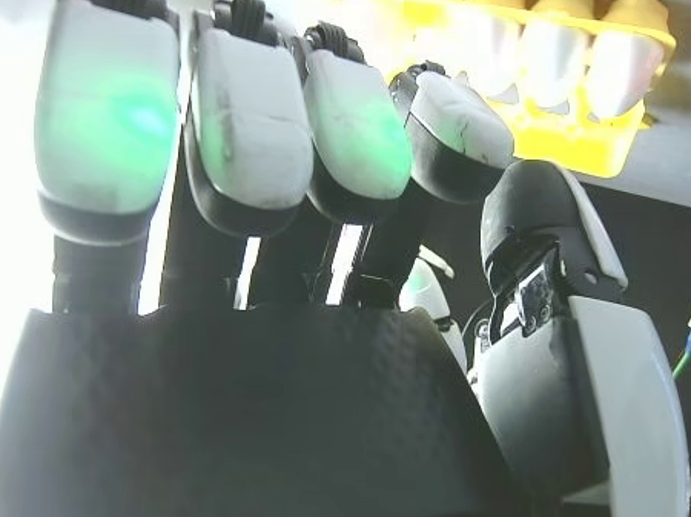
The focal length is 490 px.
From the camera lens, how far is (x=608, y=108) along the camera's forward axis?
31.6cm

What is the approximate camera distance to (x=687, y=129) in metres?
0.425

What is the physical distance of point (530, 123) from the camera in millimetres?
419

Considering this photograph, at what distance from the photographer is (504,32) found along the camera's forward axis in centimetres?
30.7

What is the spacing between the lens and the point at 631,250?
0.694m

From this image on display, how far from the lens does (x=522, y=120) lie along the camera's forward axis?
1.367ft

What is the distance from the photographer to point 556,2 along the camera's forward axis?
0.285 metres

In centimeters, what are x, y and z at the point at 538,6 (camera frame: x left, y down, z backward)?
(-12.0, -15.7, -29.3)

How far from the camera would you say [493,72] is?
12.88 inches

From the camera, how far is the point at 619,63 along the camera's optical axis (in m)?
0.286

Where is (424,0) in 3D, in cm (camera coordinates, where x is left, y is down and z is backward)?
(-5.3, -17.3, -32.2)
